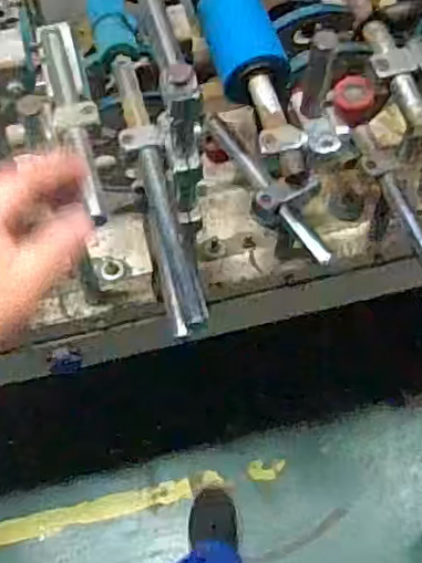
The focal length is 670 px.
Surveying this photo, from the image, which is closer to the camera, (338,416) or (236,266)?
(236,266)

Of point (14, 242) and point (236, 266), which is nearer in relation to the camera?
point (14, 242)

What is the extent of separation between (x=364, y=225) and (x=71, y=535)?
3.181 feet

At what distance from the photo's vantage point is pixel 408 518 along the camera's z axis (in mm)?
1501

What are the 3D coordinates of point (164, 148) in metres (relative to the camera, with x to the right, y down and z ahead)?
(-0.050, -0.142, 0.703)

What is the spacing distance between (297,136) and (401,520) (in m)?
1.10

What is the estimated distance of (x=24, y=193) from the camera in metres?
0.41

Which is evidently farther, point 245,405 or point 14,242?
point 245,405

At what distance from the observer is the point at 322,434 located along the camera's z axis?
158.2 cm

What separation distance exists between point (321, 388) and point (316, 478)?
0.20 meters

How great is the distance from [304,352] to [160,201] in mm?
1007

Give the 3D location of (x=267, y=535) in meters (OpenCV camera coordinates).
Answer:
(0.120, 0.558, 1.533)

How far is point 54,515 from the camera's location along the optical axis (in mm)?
1516

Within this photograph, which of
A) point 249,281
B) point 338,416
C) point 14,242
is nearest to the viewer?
point 14,242

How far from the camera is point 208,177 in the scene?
1.10 metres

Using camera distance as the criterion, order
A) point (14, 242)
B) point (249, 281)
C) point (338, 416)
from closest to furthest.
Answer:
point (14, 242) < point (249, 281) < point (338, 416)

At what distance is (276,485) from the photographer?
156.4 cm

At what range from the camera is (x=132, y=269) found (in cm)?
101.6

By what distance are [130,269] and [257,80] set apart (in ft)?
1.30

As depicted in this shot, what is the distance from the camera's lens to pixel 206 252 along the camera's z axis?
1005mm

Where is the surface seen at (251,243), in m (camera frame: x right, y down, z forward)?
(0.060, -0.059, 1.018)

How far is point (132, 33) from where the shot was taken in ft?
2.55

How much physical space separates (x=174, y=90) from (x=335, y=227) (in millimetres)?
523
